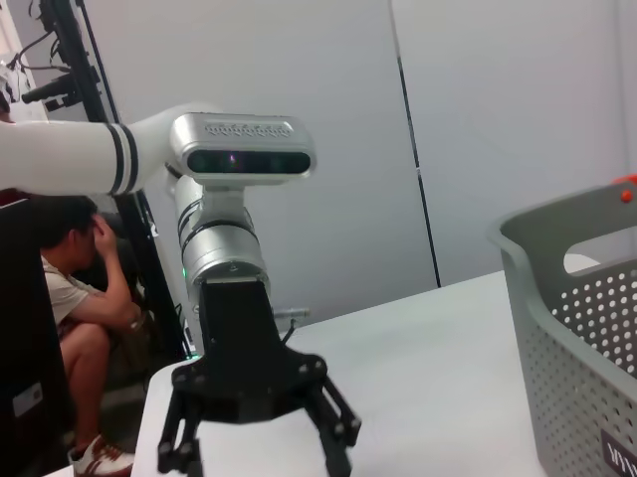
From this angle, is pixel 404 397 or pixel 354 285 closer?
pixel 404 397

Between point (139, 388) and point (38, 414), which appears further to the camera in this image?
point (139, 388)

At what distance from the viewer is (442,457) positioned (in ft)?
1.63

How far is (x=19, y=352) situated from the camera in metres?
0.81

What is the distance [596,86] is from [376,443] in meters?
0.61

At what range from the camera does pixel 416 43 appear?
813 millimetres

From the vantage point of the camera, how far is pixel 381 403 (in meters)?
0.59

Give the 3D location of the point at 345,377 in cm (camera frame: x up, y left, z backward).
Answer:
(-14.6, -2.3, -65.1)

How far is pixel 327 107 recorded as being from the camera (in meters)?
0.83

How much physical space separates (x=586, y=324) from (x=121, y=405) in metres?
2.23

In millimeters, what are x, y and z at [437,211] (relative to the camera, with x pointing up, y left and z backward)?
(45, -166, -885)

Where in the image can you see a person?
[75,279]

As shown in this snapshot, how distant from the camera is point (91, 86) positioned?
104.6 centimetres

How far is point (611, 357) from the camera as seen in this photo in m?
0.48

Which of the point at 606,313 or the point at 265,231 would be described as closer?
the point at 606,313

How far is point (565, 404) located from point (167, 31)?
64.5cm

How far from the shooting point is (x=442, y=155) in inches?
33.95

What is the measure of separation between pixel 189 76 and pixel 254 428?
1.501ft
